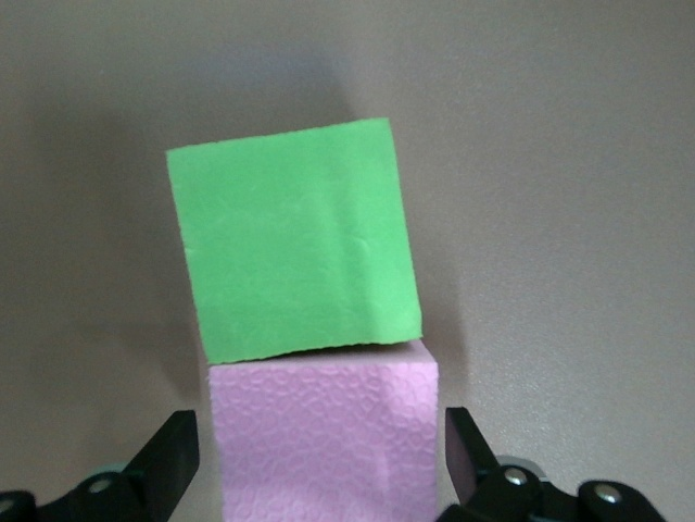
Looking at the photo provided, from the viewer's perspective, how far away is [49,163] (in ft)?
0.587

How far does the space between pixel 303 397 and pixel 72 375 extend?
0.132 metres

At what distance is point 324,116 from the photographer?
0.559 feet

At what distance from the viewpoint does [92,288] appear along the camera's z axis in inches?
7.07

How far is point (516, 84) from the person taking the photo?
0.543ft

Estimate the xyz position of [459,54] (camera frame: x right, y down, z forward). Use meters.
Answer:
(0.044, -0.083, 0.167)

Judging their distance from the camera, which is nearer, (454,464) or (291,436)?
(291,436)

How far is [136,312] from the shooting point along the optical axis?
0.178m

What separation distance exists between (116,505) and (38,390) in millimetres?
121

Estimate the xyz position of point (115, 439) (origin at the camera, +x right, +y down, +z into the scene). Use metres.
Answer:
(-0.102, 0.077, 0.181)

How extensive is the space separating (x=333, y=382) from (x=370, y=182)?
0.172ft

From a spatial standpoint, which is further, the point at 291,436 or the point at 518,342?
the point at 518,342

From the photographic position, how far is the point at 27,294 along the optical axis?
0.181 m

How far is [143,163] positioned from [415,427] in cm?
15.0

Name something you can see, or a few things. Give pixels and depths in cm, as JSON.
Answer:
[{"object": "green block", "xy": [294, 240], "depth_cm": 11.0}, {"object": "pink block", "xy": [327, 430], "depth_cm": 10.8}]

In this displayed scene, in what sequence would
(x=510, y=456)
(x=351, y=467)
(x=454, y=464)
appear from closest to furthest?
(x=351, y=467) → (x=454, y=464) → (x=510, y=456)

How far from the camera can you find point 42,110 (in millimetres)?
178

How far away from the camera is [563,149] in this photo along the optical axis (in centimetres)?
16.5
